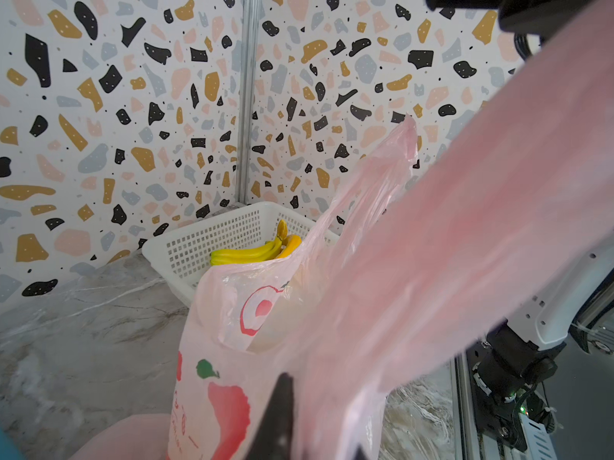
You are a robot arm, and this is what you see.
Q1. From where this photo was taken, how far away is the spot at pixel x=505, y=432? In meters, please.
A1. 0.401 m

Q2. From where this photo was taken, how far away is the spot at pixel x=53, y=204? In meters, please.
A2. 0.443 m

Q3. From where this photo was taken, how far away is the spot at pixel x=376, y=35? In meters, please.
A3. 0.646 m

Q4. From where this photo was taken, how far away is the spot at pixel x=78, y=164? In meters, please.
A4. 0.459 m

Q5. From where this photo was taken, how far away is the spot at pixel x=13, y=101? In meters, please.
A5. 0.368 m

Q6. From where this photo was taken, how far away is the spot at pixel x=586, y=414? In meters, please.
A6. 0.465 m

